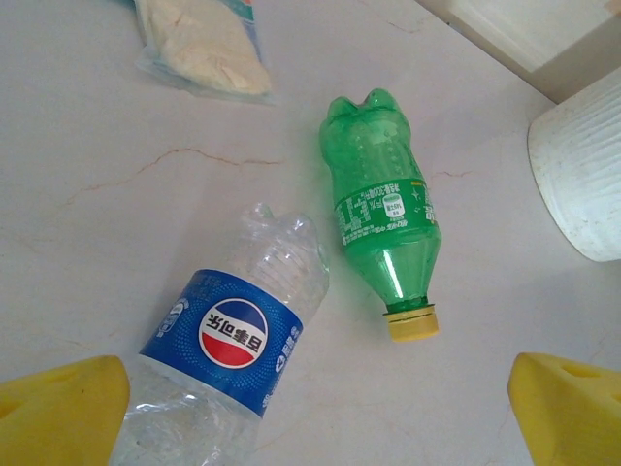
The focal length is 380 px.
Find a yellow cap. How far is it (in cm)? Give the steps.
Pixel: (411, 324)
Edge pixels: (389, 329), (435, 320)
Span in pixels = sqrt((435 - 389)^2 + (329 - 320)^2) = 47 px
True span ≈ 2.8 cm
Depth = focal length * true span / span in pixels = 380 * 2.8 / 47 = 22.6 cm
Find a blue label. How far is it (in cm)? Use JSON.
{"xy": [228, 360], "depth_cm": 14.0}
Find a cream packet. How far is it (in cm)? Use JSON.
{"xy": [205, 44], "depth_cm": 23.4}
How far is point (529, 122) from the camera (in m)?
0.52
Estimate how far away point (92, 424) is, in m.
0.08
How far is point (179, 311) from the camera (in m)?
0.15
